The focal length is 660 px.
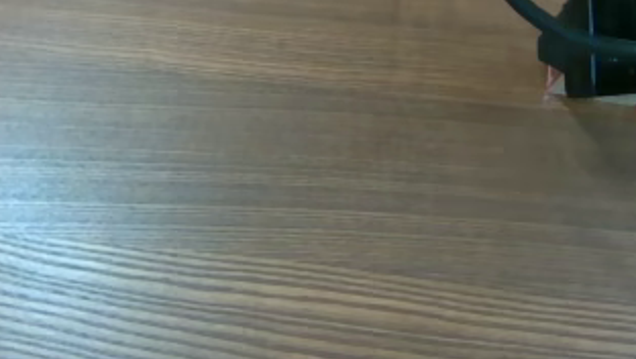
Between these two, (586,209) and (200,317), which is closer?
(200,317)

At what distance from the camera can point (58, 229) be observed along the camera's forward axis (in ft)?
1.328

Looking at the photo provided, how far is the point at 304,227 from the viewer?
41.0cm

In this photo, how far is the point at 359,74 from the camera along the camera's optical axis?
1.454ft

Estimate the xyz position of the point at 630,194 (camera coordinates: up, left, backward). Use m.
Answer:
(-0.010, -0.200, -0.425)

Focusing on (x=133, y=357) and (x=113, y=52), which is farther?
(x=113, y=52)

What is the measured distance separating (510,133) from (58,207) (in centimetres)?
29.2

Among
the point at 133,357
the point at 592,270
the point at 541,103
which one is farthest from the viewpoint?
the point at 541,103

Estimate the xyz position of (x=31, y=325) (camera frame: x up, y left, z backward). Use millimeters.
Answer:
(-87, 170, -387)

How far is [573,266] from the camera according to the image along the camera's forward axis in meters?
0.409

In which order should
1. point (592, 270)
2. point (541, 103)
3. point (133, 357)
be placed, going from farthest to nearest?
point (541, 103), point (592, 270), point (133, 357)

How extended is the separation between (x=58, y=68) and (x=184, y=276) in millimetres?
165

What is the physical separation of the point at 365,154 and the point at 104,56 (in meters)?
0.185

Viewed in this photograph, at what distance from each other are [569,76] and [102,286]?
28.7 cm

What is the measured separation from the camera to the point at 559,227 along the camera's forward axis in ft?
1.366

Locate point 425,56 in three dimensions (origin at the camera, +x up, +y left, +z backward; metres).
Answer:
(0.083, -0.072, -0.449)

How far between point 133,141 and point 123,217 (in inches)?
1.96

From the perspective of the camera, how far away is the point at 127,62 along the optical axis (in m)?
0.440

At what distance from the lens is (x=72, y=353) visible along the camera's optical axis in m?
0.383

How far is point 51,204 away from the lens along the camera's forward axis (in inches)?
16.10

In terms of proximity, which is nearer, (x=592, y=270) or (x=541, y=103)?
(x=592, y=270)

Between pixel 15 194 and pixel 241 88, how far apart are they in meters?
0.157

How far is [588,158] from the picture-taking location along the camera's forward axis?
43.1 centimetres
